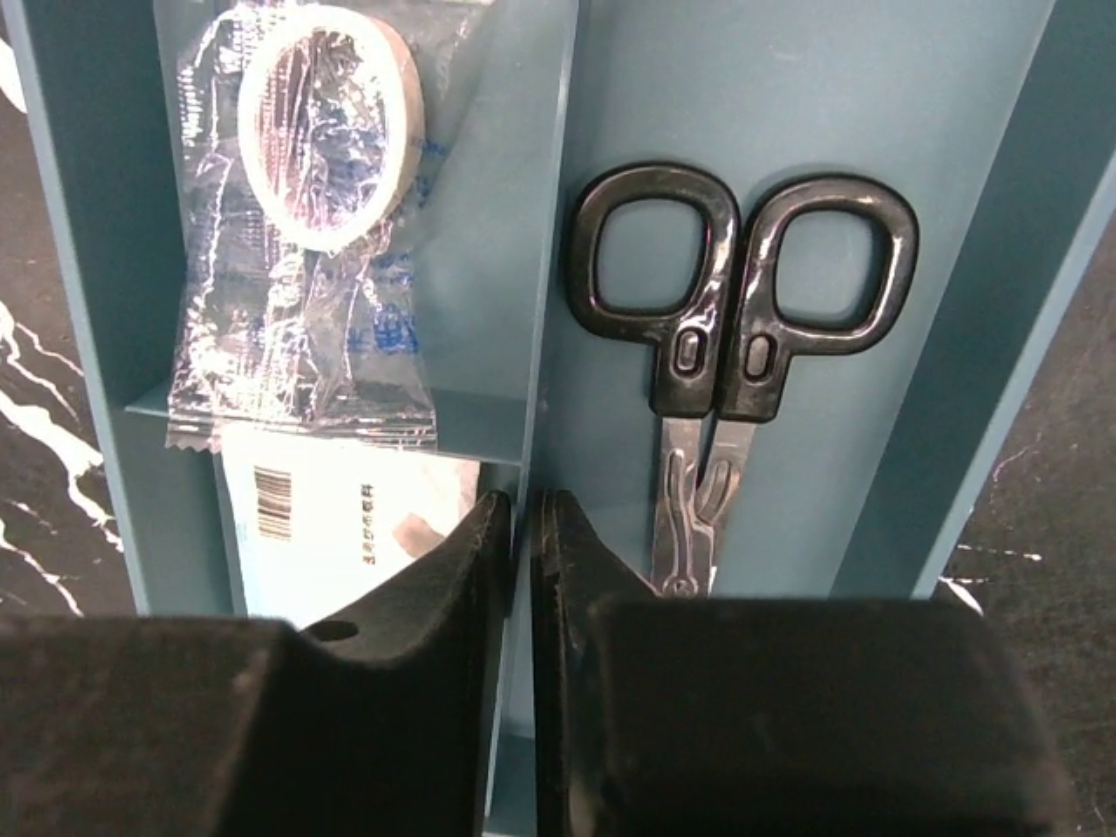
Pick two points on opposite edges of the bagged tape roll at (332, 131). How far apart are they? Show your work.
Actual span ≈ 3.1 cm
Edges: (238, 129), (422, 129)
Span in pixels = 422 − 238 = 184 px
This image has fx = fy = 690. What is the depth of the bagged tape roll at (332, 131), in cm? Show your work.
Distance = focal length × actual span / span in pixels = 690 × 3.1 / 184 = 11.6 cm
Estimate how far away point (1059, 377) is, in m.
0.13
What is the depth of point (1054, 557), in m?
0.15
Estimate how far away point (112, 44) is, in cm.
10.9
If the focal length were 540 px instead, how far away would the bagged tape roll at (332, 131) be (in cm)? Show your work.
Distance = focal length × actual span / span in pixels = 540 × 3.1 / 184 = 9.1 cm
